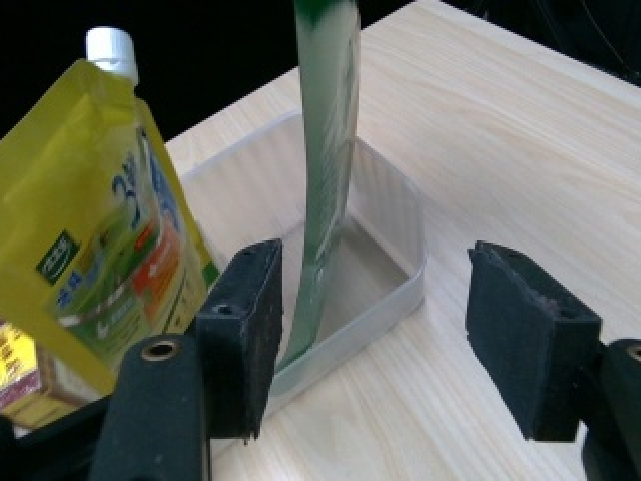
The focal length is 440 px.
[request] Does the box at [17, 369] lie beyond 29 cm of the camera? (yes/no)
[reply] no
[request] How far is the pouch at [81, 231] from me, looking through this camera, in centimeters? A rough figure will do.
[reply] 16 cm
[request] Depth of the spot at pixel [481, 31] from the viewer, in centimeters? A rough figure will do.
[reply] 46 cm
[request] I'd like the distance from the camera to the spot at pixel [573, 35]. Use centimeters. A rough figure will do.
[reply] 121 cm
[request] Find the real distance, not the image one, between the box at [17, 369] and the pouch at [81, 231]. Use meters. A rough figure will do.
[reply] 0.08 m
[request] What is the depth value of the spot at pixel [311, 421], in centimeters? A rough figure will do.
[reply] 27 cm
